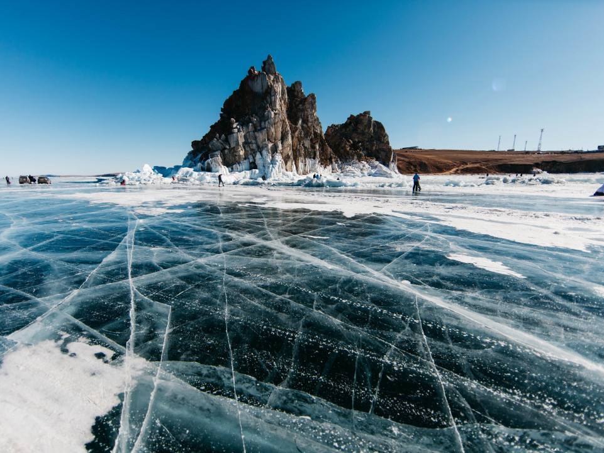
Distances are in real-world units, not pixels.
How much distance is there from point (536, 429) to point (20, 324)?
4143mm

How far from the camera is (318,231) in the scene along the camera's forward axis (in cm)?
662

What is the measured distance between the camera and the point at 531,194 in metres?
16.4

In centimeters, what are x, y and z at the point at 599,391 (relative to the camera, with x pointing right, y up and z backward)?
(200, -111, -193)

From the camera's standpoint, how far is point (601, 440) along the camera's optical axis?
159 centimetres

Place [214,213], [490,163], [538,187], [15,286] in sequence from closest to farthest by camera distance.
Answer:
1. [15,286]
2. [214,213]
3. [538,187]
4. [490,163]

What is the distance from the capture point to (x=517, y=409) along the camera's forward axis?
177cm

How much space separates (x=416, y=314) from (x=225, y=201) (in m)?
12.1

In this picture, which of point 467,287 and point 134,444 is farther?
point 467,287

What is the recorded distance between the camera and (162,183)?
33.3 meters

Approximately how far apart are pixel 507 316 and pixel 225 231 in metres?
5.56

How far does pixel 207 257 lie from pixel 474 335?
3827mm

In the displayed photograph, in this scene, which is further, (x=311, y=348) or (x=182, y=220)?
(x=182, y=220)

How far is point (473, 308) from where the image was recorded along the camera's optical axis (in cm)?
297

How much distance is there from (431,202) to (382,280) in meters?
10.1

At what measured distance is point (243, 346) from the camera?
2.23m

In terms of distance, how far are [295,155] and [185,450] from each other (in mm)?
55040

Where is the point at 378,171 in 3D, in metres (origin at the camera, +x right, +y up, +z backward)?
(17.16, 12.53, -62.32)

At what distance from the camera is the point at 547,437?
1.59 metres

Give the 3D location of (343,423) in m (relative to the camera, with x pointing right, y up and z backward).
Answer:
(0.24, -1.16, -1.61)

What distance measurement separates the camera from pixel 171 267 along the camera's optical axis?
13.4 ft

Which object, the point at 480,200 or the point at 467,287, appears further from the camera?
the point at 480,200

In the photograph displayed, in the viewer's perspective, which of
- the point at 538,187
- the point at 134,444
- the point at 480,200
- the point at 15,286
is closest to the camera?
the point at 134,444
